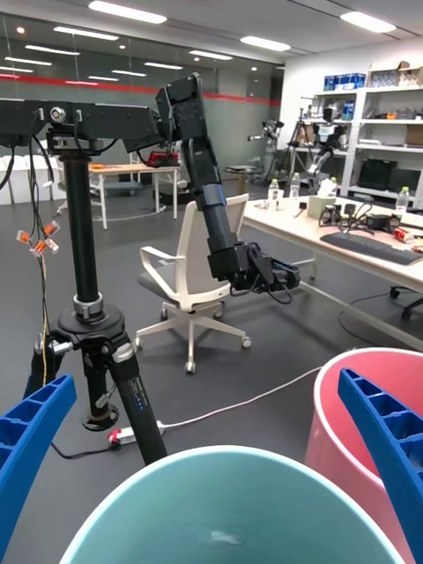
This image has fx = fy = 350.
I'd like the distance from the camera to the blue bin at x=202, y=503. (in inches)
I'd say 8.6 inches.

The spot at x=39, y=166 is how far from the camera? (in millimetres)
5653 millimetres.

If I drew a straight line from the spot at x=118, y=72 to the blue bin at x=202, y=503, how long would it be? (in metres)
About 7.485 metres.

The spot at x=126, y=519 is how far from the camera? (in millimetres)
Depth: 191 millimetres.

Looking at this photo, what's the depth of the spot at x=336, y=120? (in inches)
252.3 inches from the camera.

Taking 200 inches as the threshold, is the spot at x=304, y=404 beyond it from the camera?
no

